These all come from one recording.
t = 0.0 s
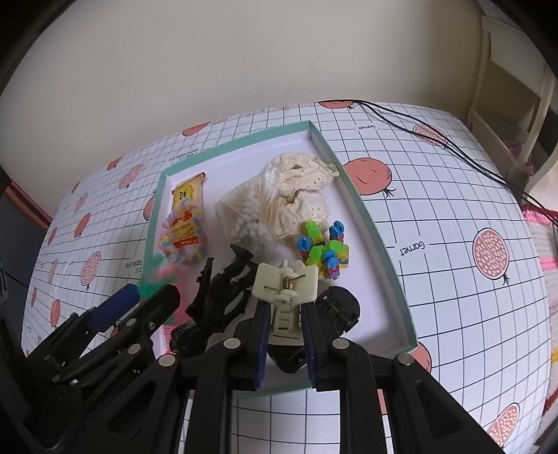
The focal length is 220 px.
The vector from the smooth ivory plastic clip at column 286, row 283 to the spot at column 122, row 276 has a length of 25.2 cm.
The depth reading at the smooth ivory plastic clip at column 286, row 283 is 11.5 cm.
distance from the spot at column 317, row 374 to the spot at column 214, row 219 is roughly 20.8 cm
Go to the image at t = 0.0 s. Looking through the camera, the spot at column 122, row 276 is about 23.2 cm away.
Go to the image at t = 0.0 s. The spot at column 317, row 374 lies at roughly 6.6 cm from the camera.
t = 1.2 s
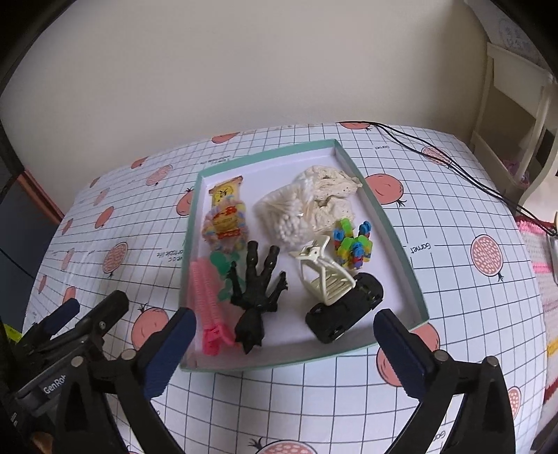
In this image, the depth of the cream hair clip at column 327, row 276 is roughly 17.6 cm.
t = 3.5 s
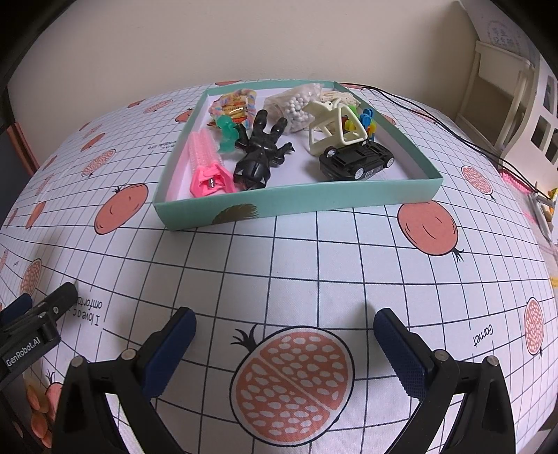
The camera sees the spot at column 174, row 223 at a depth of 13.7 cm.
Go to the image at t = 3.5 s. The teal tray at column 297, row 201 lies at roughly 14.1 cm from the camera.
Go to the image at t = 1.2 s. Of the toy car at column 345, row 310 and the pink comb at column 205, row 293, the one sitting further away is the pink comb.
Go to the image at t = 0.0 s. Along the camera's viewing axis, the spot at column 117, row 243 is 26.6 cm out.
